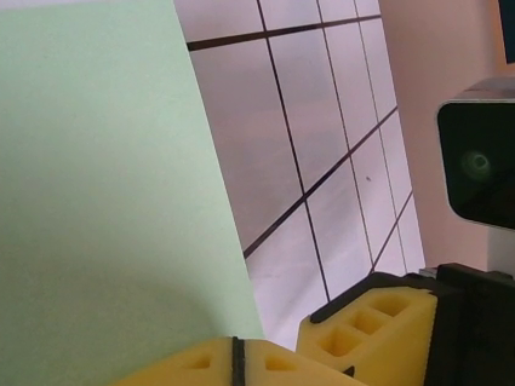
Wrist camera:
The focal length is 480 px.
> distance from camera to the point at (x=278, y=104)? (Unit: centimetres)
Around 28.1 centimetres.
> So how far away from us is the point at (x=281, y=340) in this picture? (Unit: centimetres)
About 25.7 centimetres from the camera.
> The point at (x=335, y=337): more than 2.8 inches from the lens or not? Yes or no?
Yes.
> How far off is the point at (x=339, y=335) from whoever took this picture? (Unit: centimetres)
Its depth is about 14.1 centimetres.
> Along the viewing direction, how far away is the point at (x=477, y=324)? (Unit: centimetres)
15.9 centimetres from the camera.
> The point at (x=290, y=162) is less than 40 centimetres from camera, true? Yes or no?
Yes.
